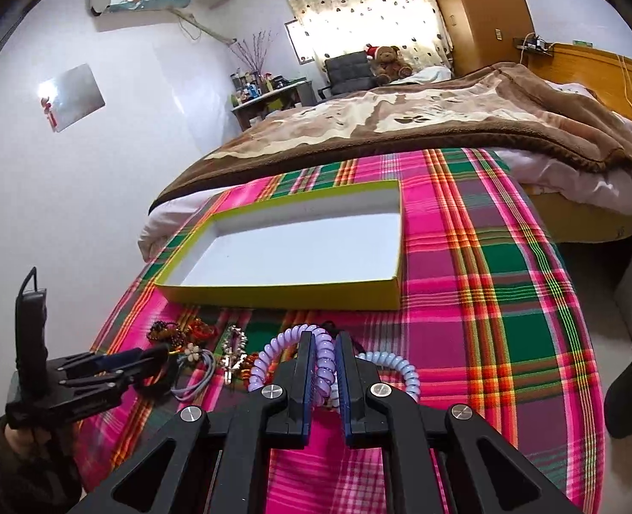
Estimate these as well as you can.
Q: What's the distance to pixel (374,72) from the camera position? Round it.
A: about 195cm
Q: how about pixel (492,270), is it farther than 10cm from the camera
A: yes
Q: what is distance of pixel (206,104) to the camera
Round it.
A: about 191cm
